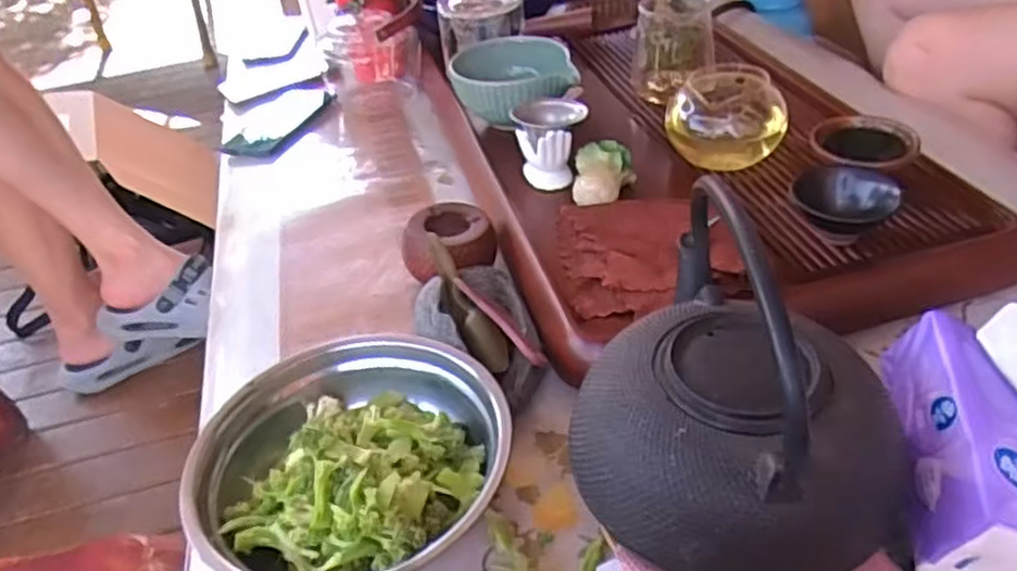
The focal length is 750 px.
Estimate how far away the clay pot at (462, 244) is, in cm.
65.7
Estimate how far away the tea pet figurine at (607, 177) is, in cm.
65.8
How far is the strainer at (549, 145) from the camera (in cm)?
69.8
